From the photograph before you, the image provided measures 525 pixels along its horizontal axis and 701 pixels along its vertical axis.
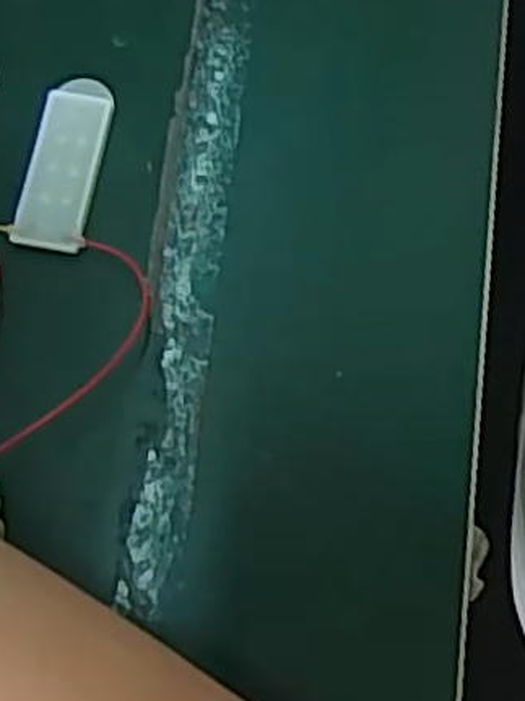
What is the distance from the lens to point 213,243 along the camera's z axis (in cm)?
30.7

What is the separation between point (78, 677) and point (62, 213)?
14.3 cm

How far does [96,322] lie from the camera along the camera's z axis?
29.6 cm

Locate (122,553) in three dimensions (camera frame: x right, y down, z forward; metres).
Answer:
(-0.038, 0.055, 0.281)

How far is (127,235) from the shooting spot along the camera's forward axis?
0.994 feet

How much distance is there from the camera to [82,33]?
12.75 inches

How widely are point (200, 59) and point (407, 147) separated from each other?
0.252 ft

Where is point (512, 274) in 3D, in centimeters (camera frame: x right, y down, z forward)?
(10.2, -3.1, 41.4)

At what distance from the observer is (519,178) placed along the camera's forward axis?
0.419m

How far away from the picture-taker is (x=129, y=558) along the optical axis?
281 millimetres

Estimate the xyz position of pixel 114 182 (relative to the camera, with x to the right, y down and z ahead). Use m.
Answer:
(-0.045, -0.051, 0.309)

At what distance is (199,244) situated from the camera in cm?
30.5

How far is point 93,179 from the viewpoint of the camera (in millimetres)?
306

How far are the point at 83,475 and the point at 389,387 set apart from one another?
0.358 feet

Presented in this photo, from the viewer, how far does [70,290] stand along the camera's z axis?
298mm
